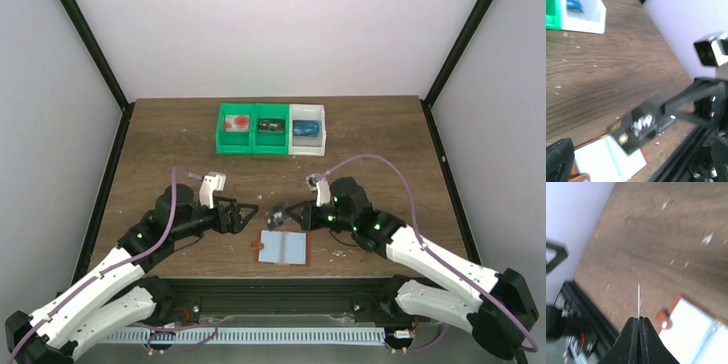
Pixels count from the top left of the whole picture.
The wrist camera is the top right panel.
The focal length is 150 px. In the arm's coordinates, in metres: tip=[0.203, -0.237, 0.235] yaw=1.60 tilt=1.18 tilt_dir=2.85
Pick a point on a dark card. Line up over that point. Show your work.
Dark card: at (638, 128)
Spot straight below the gripper: (559, 180)
Offset right in the image ~ 0.049 m
Offset up in the image ~ 0.050 m
Image right, in the arm's axes = (cos(yaw), sin(yaw)) = (cos(1.60), sin(1.60)) = (-0.029, 1.000)
Image up, in the arm's axes = (-sin(yaw), cos(yaw)) = (-1.000, -0.029)
Move = offset right * image right + offset up * image up = 0.049 * (-0.029, 1.000) + 0.050 * (-1.000, -0.029) = (-0.051, 0.048) m
New position = tip + move = (0.203, -0.237) + (-0.051, 0.048) = (0.152, -0.189) m
Distance to move = sqrt((-0.051)**2 + 0.048**2) = 0.070 m
Lined up to begin with (within 0.02 m)? 0.070 >= 0.02, so no
